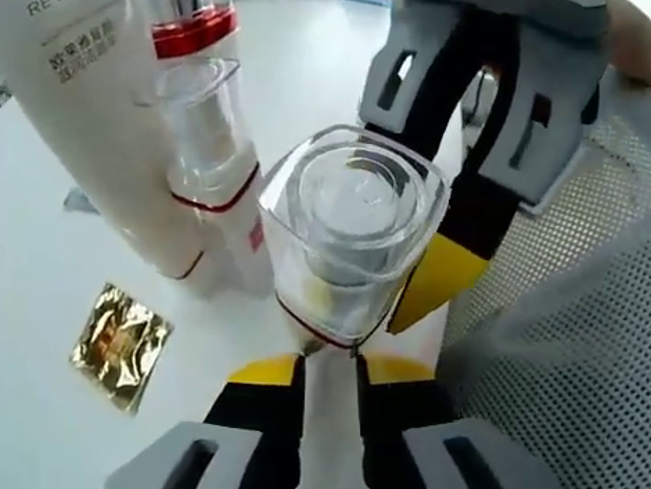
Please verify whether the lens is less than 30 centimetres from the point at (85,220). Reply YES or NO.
YES
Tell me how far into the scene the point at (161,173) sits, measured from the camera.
8.7 centimetres
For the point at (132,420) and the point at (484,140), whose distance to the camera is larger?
the point at (132,420)
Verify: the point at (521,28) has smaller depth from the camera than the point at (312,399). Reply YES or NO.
YES
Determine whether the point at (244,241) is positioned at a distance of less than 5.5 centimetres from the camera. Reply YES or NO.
NO
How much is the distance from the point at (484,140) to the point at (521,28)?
4.4 centimetres
